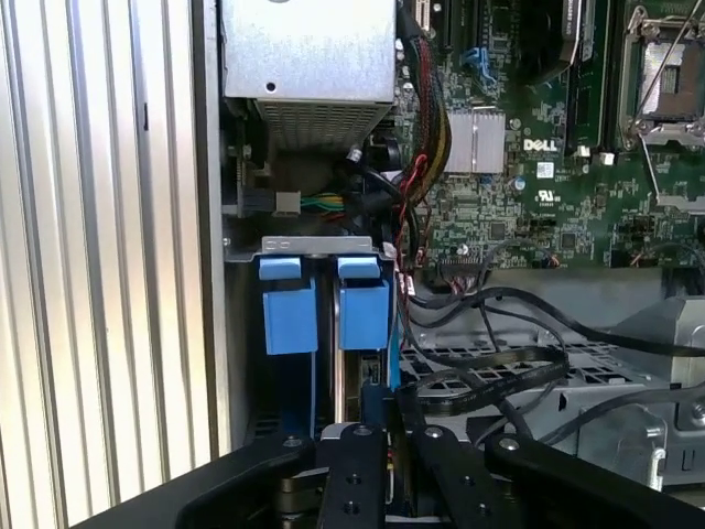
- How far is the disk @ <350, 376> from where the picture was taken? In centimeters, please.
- Approx. 19.0 cm
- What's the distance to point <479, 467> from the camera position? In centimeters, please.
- Approx. 8.8 cm
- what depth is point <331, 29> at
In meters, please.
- Approx. 0.156 m
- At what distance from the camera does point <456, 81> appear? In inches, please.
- Approx. 12.1 in
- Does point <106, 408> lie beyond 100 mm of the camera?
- Yes
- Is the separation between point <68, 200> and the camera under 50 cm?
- Yes
